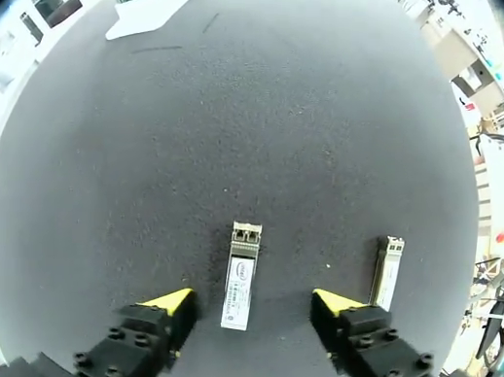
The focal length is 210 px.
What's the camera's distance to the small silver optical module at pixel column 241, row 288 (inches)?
3.8 in, roughly.
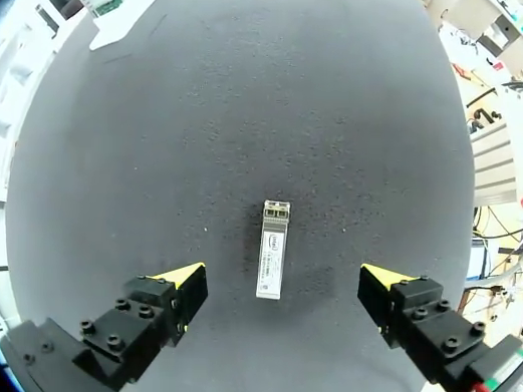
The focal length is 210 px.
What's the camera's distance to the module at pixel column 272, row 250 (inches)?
4.3 in, roughly.
